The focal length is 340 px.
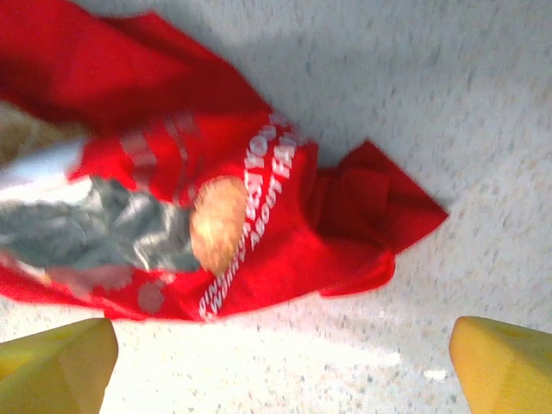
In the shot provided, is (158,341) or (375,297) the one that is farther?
(158,341)

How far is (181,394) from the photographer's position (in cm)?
27.3

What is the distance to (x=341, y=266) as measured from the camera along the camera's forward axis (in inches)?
6.60

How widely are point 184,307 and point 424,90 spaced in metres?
0.197

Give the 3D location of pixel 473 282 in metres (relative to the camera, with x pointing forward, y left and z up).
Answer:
(0.198, -0.116, -0.043)

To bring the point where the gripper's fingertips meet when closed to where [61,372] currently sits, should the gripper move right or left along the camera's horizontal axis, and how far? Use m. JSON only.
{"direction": "left", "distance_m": 0.048}

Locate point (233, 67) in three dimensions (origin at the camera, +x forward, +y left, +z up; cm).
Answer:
(22.6, 3.0, 9.6)

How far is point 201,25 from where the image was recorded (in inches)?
9.25

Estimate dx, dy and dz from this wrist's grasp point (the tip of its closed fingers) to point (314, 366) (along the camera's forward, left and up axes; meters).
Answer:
(0.142, -0.025, -0.074)

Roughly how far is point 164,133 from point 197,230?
5.5 cm

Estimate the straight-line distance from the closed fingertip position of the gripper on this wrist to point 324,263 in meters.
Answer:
0.079

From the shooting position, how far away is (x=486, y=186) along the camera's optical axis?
0.191 metres

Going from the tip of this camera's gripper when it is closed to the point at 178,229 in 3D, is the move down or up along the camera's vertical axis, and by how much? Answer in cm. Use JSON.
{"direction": "up", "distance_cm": 2.4}

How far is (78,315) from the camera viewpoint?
11.81 inches

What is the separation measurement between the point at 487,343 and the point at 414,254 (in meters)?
0.133

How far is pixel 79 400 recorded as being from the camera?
0.259ft

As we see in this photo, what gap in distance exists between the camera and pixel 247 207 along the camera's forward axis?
0.579 feet

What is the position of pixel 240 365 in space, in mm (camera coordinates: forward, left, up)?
(253, 28, -117)

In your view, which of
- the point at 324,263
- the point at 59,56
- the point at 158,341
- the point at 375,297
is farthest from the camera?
the point at 158,341

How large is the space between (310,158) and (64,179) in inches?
5.06

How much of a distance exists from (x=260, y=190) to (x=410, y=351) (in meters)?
0.143

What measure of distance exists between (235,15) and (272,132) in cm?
10.5

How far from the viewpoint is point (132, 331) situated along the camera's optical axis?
0.927 ft

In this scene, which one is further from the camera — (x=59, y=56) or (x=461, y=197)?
(x=59, y=56)

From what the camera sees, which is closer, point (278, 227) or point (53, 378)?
point (53, 378)

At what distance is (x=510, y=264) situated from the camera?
0.191 m

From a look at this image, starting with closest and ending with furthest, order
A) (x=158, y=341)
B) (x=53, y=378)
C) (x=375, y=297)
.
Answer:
(x=53, y=378), (x=375, y=297), (x=158, y=341)
